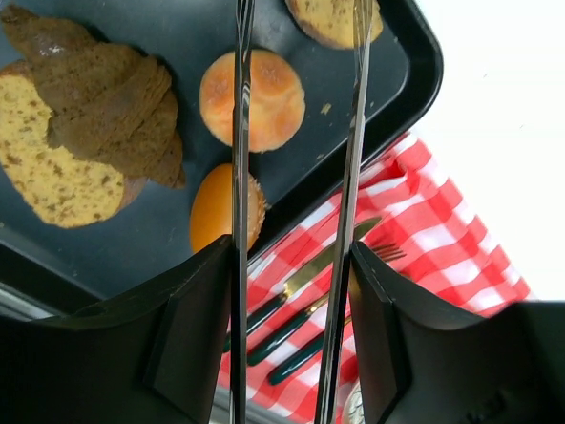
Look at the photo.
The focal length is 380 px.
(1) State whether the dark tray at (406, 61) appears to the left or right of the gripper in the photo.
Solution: right
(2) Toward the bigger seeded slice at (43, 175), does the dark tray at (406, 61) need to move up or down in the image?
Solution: down
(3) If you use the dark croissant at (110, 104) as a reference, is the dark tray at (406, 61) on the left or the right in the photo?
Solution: right
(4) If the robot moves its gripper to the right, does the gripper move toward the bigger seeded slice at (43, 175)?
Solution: no
